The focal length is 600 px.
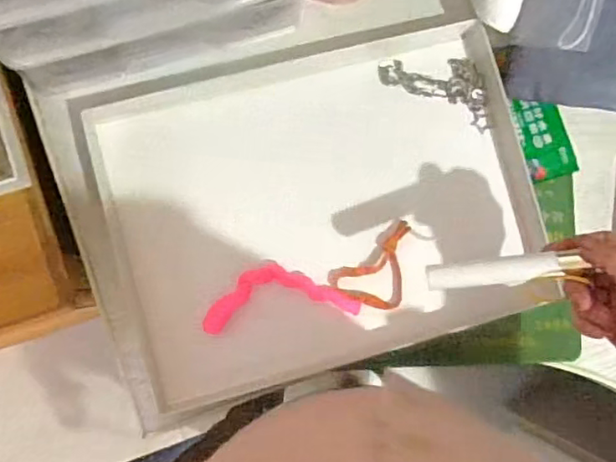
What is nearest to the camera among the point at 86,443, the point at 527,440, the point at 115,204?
the point at 527,440

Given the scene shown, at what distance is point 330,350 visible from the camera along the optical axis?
1.642 feet

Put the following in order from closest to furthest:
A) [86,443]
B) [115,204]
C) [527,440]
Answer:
[527,440], [115,204], [86,443]

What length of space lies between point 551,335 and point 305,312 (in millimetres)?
223

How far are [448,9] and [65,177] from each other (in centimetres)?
36.2

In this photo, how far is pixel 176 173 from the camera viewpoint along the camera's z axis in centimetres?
50.2

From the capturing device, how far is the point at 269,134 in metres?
0.513

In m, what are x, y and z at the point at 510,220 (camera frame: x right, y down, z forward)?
(0.180, -0.009, 0.529)

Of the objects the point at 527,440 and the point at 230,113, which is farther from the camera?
the point at 230,113

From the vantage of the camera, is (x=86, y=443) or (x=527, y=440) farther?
(x=86, y=443)

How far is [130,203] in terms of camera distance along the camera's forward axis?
493mm

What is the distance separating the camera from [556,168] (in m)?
0.542

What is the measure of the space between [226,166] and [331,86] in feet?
0.374

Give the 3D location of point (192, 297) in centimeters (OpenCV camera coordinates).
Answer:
(-9.7, 5.6, 50.2)

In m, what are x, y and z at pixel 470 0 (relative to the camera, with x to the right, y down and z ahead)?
(0.142, -0.201, 0.520)

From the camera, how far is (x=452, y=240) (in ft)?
1.718

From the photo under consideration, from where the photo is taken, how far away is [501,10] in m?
0.505

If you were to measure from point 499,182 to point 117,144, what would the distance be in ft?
1.082

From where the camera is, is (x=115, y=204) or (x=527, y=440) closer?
(x=527, y=440)

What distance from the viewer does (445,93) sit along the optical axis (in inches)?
20.94

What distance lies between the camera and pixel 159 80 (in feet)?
1.644

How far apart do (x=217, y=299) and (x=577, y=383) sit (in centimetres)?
31.6

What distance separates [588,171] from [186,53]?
0.389 meters
